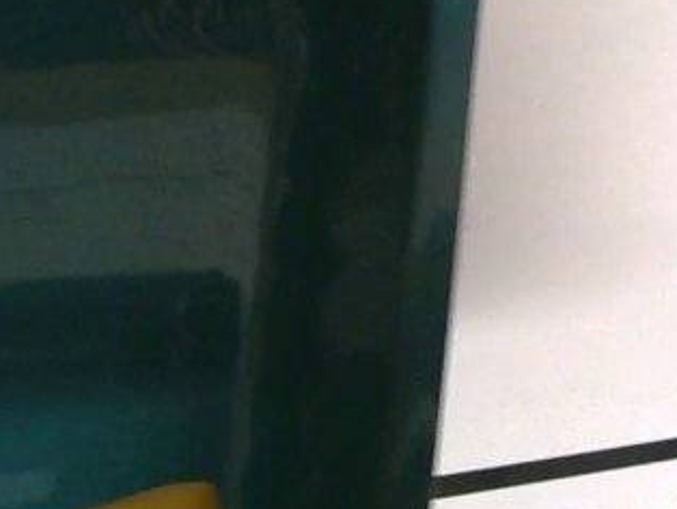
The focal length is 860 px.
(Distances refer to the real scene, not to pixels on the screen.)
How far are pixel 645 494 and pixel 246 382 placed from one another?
0.079 metres

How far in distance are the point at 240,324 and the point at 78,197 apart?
1.34 inches

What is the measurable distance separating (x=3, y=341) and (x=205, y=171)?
4.2 cm

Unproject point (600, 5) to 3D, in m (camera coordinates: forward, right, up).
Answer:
(0.166, 0.053, 0.050)

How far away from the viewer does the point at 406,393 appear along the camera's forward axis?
0.279ft

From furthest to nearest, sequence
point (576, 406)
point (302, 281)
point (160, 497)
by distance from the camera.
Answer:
point (576, 406) → point (302, 281) → point (160, 497)

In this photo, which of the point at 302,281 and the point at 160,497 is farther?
the point at 302,281

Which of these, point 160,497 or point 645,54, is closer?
point 160,497

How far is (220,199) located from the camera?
146 mm

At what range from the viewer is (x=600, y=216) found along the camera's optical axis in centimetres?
16.2

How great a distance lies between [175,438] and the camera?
0.465 feet

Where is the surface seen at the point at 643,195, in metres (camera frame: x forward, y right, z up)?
(0.164, 0.061, 0.012)

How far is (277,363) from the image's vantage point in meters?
0.140

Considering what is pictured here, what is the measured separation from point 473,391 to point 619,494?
0.115 feet

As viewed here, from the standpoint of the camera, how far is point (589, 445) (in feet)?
0.518

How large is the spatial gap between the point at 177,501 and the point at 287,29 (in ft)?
0.290

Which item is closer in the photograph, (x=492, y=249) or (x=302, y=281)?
(x=302, y=281)

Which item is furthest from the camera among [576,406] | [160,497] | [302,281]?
[576,406]

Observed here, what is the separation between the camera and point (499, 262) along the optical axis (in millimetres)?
158

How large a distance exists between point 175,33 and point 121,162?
0.078 ft

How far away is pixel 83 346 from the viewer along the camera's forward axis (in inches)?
5.63

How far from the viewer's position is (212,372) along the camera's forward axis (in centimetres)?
14.3

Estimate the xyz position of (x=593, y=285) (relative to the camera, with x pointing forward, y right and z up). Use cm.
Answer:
(16.1, 4.9, -0.6)
